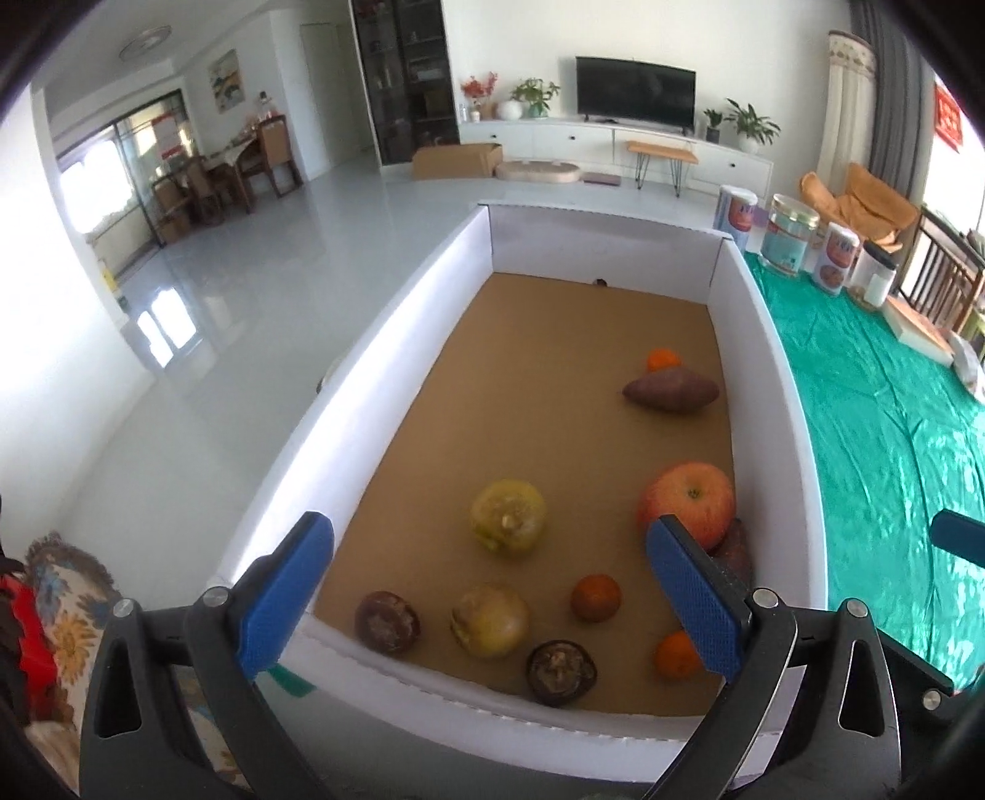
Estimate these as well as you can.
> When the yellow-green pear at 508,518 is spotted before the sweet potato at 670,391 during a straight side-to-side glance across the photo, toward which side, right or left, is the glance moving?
right
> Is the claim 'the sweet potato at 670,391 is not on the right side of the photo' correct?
no
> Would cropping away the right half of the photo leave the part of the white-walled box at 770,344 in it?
no
